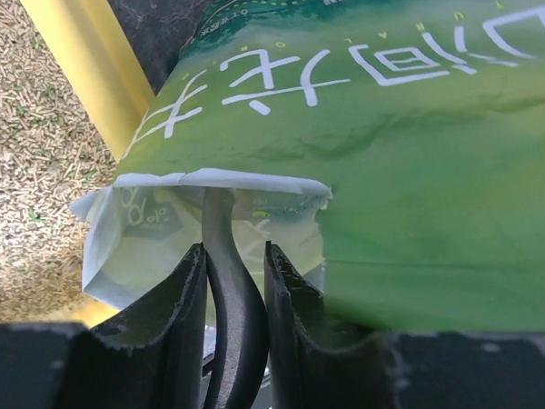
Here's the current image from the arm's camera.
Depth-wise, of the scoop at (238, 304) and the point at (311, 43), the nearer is the scoop at (238, 304).
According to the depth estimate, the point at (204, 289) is 11.5 centimeters from the camera.
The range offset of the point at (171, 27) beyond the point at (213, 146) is 17.7 centimeters.
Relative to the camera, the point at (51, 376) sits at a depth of 3.1 centimeters.
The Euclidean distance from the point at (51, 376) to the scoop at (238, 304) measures 8.3 centimeters.
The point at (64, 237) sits 29.7 centimeters from the camera.
